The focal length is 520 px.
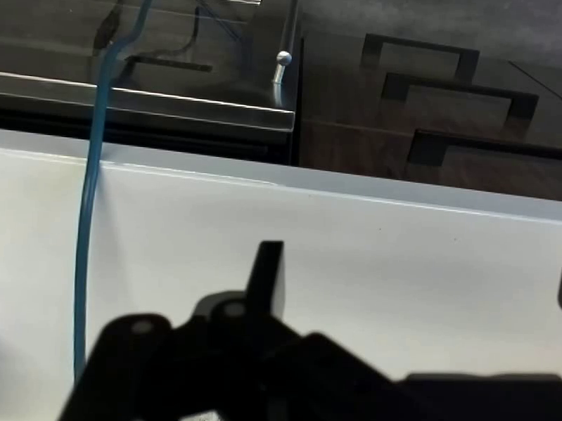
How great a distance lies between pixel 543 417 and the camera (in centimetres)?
8.4

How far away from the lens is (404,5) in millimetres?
1790

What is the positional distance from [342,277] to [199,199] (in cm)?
12.6

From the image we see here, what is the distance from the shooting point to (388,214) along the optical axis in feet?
1.25

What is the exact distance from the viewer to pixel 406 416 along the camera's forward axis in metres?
0.08

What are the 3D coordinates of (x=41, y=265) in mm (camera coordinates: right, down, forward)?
(-189, 44, 428)

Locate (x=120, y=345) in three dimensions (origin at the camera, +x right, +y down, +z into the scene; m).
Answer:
(-0.032, 0.027, 0.106)

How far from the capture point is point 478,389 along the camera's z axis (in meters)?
0.09

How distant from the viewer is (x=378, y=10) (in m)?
1.81

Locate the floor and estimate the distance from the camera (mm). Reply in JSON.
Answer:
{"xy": [503, 1], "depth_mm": 1756}

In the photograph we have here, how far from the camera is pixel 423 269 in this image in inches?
15.65

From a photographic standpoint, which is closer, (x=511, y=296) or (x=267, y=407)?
(x=267, y=407)

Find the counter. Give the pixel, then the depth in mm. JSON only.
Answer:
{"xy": [390, 304], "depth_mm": 416}

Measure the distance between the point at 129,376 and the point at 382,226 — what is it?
0.31 meters

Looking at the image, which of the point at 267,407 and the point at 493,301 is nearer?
the point at 267,407

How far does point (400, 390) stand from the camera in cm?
8.1

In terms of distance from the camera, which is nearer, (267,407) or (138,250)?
(267,407)

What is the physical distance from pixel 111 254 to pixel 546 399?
0.37 metres

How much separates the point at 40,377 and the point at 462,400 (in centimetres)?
48.6
